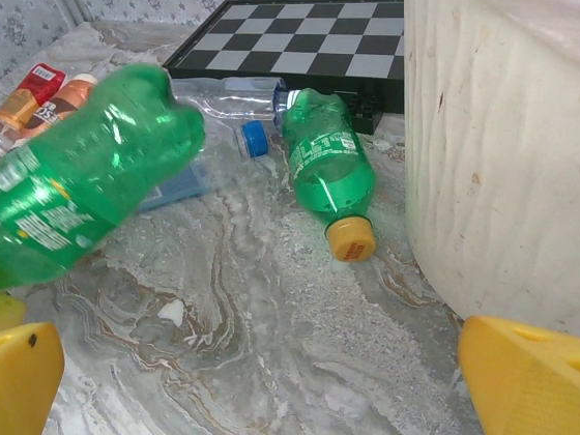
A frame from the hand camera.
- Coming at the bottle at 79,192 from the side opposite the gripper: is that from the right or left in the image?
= left
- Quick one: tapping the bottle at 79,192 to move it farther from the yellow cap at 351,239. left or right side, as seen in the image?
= right
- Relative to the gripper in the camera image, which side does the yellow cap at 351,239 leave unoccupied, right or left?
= left
